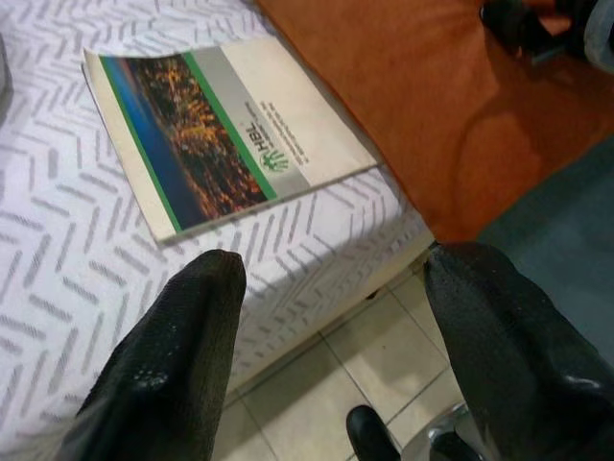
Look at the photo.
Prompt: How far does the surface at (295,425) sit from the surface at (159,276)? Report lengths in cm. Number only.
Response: 50.8

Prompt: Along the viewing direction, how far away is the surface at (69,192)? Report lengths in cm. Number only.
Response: 29.3

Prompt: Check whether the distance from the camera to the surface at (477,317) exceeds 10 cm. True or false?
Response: False.

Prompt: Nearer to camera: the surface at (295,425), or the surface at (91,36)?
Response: surface at (91,36)

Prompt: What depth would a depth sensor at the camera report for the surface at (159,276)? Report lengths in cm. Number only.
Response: 28.3

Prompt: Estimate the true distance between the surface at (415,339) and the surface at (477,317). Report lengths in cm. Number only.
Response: 78.5

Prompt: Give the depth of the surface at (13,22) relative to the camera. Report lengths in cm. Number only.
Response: 37.4

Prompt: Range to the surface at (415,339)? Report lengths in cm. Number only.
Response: 80.7

